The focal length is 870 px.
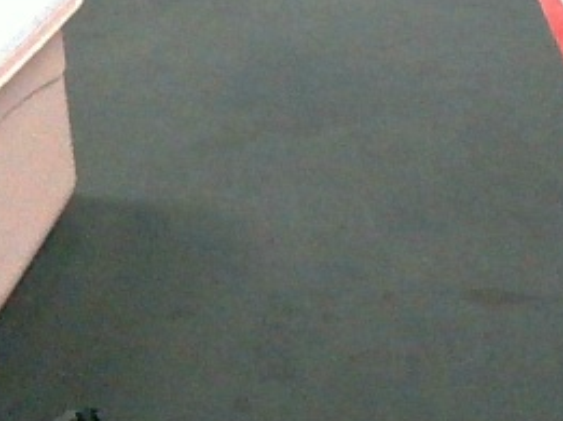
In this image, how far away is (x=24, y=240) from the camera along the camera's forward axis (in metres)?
0.512

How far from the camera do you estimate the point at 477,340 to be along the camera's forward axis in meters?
0.454

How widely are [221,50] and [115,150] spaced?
0.233 metres

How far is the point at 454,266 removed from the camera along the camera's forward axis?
51.8cm

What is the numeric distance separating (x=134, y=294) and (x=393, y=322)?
15.1 cm

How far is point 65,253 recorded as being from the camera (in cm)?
55.1

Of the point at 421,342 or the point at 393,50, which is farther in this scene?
the point at 393,50

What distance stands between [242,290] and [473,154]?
9.52 inches

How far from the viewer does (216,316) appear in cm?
48.5

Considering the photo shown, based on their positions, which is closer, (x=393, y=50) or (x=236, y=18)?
(x=393, y=50)

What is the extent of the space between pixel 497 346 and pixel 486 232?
11.9 cm

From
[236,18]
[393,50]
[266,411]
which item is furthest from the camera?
[236,18]

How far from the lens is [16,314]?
0.497 metres

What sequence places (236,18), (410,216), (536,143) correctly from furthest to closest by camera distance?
(236,18) → (536,143) → (410,216)

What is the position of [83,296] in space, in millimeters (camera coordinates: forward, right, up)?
(509, -113, -50)

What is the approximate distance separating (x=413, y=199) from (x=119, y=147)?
9.44 inches

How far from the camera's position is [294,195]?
607 mm

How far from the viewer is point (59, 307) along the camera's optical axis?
499 millimetres

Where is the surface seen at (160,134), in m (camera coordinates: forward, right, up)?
(0.708, -0.095, 0.060)

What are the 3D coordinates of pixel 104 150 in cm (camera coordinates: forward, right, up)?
(68.6, -13.5, 4.6)

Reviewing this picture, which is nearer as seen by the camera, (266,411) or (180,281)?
(266,411)

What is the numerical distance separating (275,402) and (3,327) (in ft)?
0.542

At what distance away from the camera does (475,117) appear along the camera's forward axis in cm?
71.5
